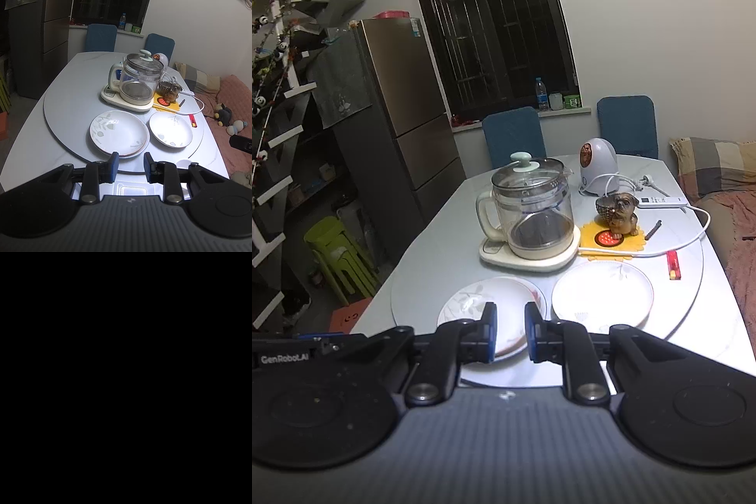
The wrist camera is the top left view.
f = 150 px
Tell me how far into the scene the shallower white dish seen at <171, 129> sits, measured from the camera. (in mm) 584
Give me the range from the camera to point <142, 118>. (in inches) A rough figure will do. 23
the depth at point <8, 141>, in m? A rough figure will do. 1.15
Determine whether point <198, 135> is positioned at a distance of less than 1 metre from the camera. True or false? True
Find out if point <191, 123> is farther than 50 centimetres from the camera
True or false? True
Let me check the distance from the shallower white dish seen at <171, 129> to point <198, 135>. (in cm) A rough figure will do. 14
